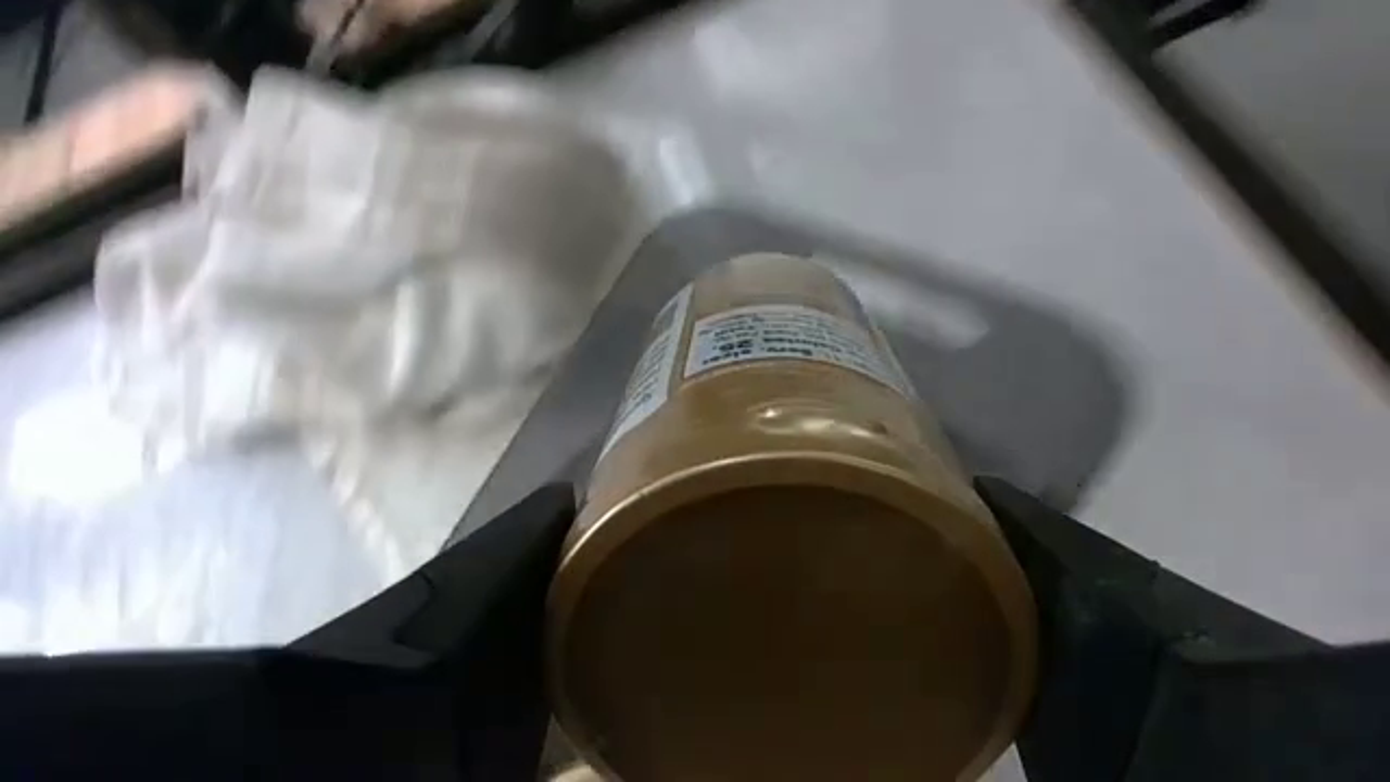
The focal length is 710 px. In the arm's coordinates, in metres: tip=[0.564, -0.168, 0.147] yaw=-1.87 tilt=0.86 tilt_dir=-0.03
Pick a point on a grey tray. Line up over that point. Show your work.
Grey tray: at (1021, 381)
Going straight down, the gripper lands at: (764, 519)
Gap right in the image ~ 0.066 m
Gap up in the image ~ 0.087 m
Image right, in the arm's axes = (cos(yaw), sin(yaw)) = (cos(-1.87), sin(-1.87)) = (-0.295, -0.956)
Image up, in the arm's axes = (-sin(yaw), cos(yaw)) = (0.956, -0.295)
Move = gap right * image right + gap up * image up = 0.066 * (-0.295, -0.956) + 0.087 * (0.956, -0.295) = (0.064, -0.089) m
Goal = tip + move = (0.564, -0.168) + (0.064, -0.089) = (0.628, -0.257) m
Distance to move = sqrt(0.064**2 + (-0.089)**2) = 0.110 m
Lined up before moving (within 0.02 m)? 0.110 >= 0.02, so no
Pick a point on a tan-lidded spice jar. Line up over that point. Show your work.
Tan-lidded spice jar: at (787, 544)
Going straight down, the gripper lands at: (764, 519)
Gap right in the image ~ 0.009 m
Gap up in the image ~ -0.013 m
Image right, in the arm's axes = (cos(yaw), sin(yaw)) = (cos(-1.87), sin(-1.87)) = (-0.295, -0.956)
Image up, in the arm's axes = (-sin(yaw), cos(yaw)) = (0.956, -0.295)
Move = gap right * image right + gap up * image up = 0.009 * (-0.295, -0.956) + (-0.013) * (0.956, -0.295) = (-0.015, -0.005) m
Goal = tip + move = (0.564, -0.168) + (-0.015, -0.005) = (0.549, -0.173) m
Distance to move = sqrt((-0.015)**2 + (-0.005)**2) = 0.016 m
Lined up before moving (within 0.02 m)? 0.016 < 0.02, so yes
